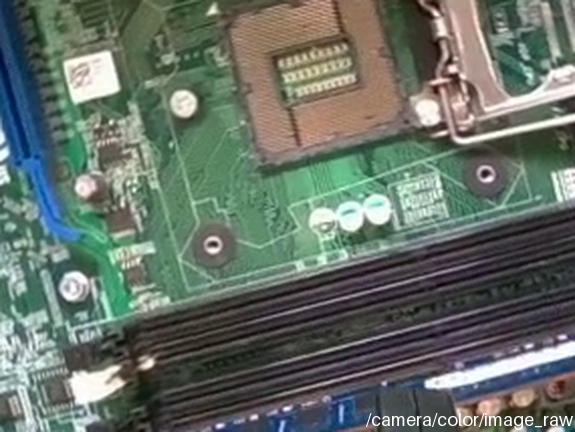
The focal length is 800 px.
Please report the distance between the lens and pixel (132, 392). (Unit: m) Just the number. 0.207
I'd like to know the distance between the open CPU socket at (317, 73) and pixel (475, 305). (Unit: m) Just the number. 0.073
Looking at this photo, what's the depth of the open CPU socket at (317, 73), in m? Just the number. 0.208
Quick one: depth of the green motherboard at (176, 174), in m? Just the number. 0.214
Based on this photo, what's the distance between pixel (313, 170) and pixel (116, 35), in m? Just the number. 0.063
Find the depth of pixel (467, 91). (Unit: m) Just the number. 0.203
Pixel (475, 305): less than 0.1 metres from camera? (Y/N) N
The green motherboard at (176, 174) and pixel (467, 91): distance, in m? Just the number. 0.079
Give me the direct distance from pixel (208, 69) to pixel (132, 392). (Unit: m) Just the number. 0.085
